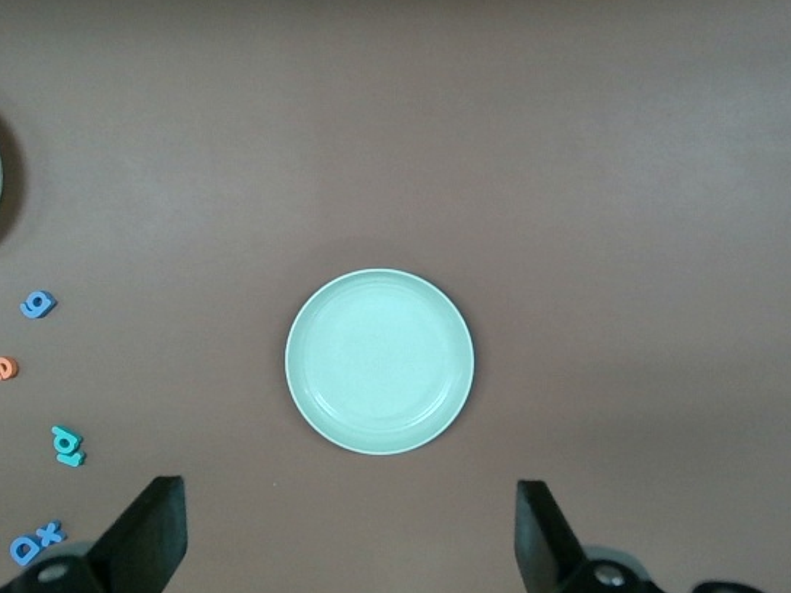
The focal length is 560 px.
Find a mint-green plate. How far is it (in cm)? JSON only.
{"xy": [378, 345], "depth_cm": 61.1}
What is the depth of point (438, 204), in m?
0.603
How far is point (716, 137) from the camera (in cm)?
59.0
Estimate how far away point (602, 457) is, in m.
0.617
